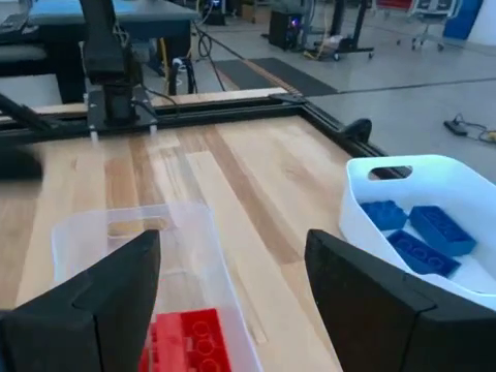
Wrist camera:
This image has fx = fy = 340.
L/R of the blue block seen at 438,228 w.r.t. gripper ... Right
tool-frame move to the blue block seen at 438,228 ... Right 10 inches, down 5 inches, forward 9 inches
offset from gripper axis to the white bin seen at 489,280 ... Right 11 inches, down 6 inches
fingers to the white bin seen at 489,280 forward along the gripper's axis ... 7 inches
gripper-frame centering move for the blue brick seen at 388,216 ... Right 8 inches, down 5 inches
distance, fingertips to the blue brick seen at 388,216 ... 14 inches
